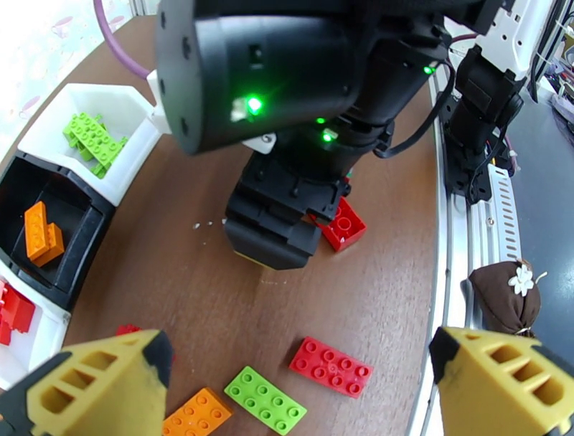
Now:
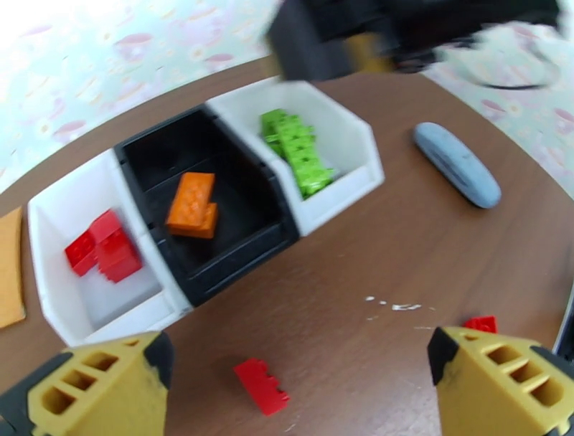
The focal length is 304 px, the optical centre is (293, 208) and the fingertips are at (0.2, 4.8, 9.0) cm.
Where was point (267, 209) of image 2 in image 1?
[81, 199]
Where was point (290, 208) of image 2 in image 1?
[92, 189]
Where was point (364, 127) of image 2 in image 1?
[130, 90]
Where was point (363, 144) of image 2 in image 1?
[136, 103]
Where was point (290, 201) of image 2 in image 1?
[89, 183]
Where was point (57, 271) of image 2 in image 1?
out of view
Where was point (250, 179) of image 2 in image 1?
[63, 186]
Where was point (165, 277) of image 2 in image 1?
[37, 298]
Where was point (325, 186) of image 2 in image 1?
[117, 154]
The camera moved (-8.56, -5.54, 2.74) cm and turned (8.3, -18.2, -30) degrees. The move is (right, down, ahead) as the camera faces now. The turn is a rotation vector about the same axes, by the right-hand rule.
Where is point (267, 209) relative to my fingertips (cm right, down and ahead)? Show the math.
Match in image 1: (81, 199)
Lens distortion: too large to triangulate
Depth by eye ≈ 29.3 cm
Right of the camera = (x − centre x) × depth ÷ focal length = (267 − 293) × 29.3 ÷ 304 = -2.5 cm
Down from the camera = (y − centre y) × depth ÷ focal length = (209 − 208) × 29.3 ÷ 304 = 0.1 cm
From the fingertips = (right, down, depth) − fingertips = (-2.5, 0.1, 29.3) − (0.2, 4.8, 9.0) = (-2.7, -4.7, 20.3) cm
Between the fingers? no
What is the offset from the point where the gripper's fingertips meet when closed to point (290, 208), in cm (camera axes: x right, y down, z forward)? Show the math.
Match in image 1: (92, 189)
Lens distortion: too large to triangulate
Depth by eye ≈ 27.2 cm
Right of the camera = (x − centre x) × depth ÷ focal length = (290 − 293) × 27.2 ÷ 304 = -0.3 cm
Down from the camera = (y − centre y) × depth ÷ focal length = (208 − 208) × 27.2 ÷ 304 = 0.0 cm
From the fingertips = (right, down, depth) − fingertips = (-0.3, 0.0, 27.2) − (0.2, 4.8, 9.0) = (-0.5, -4.8, 18.2) cm
Between the fingers? no
